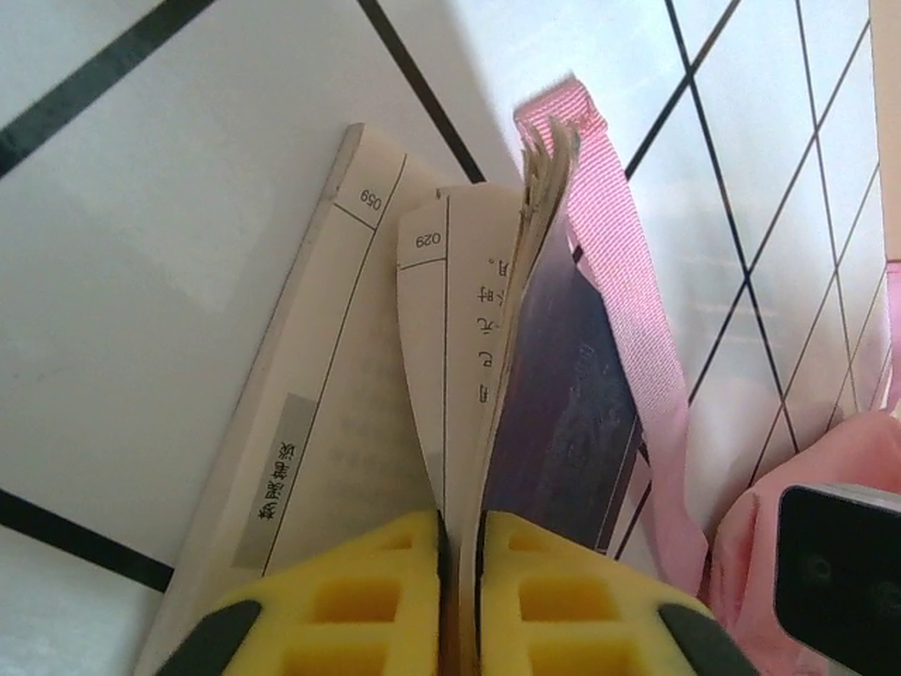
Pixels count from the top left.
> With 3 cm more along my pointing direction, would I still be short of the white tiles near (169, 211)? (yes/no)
No
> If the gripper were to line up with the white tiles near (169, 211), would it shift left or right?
left
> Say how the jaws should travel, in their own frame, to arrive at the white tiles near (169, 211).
Left: 4.4 cm, up: 5.2 cm, forward: 1.6 cm
